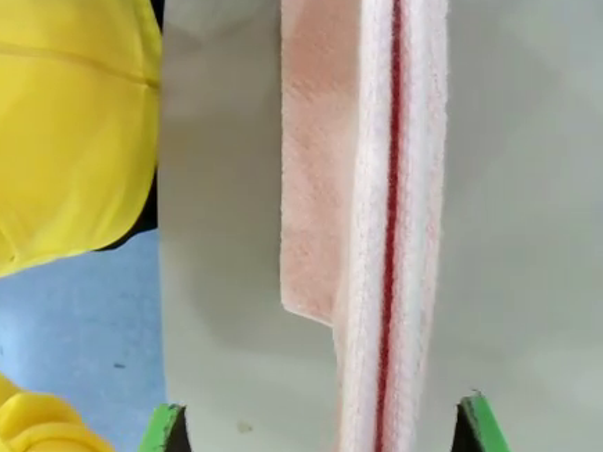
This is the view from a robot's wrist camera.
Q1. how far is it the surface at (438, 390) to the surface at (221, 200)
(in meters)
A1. ~0.310 meters

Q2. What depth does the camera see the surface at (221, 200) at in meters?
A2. ~0.540 meters

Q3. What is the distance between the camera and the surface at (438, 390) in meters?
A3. ~0.501 meters

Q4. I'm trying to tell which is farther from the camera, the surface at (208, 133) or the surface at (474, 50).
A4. the surface at (208, 133)

